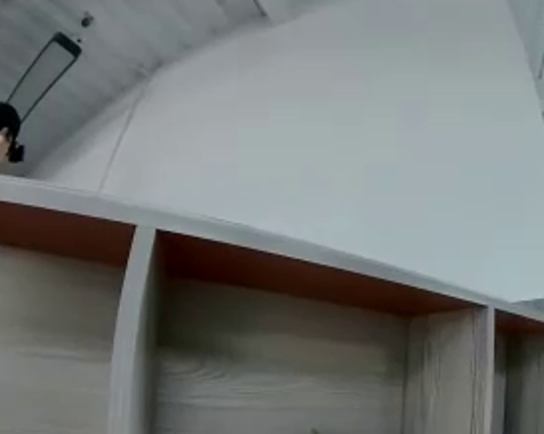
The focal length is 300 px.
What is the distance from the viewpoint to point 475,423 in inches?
7.70

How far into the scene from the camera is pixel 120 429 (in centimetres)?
13.6

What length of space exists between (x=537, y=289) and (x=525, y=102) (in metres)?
0.532

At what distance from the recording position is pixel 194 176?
1.371ft

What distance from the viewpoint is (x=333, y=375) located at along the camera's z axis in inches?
11.77

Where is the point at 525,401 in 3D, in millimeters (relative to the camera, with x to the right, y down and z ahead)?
(411, 286, 312)

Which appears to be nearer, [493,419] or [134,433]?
[134,433]

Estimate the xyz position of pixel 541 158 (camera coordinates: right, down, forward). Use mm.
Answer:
(595, -187, 544)

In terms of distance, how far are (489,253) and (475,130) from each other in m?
0.273

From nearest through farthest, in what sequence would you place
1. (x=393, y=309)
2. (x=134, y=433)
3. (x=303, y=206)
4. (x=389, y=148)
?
(x=134, y=433)
(x=393, y=309)
(x=303, y=206)
(x=389, y=148)

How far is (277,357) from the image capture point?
294 mm

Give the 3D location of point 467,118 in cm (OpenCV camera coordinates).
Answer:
(37.4, -22.7, 54.6)

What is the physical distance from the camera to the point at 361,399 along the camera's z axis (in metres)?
0.295

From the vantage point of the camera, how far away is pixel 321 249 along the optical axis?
0.206 metres

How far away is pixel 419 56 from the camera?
0.670 meters

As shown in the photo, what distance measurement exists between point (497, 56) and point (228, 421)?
1.081m

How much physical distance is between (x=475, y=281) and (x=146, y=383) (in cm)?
44.9

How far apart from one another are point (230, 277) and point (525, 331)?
451mm

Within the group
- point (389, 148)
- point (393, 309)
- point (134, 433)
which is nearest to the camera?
point (134, 433)

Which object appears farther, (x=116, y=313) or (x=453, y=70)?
(x=453, y=70)

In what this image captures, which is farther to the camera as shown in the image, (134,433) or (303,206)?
(303,206)

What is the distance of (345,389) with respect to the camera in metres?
0.296

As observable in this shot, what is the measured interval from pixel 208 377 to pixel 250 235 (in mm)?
166
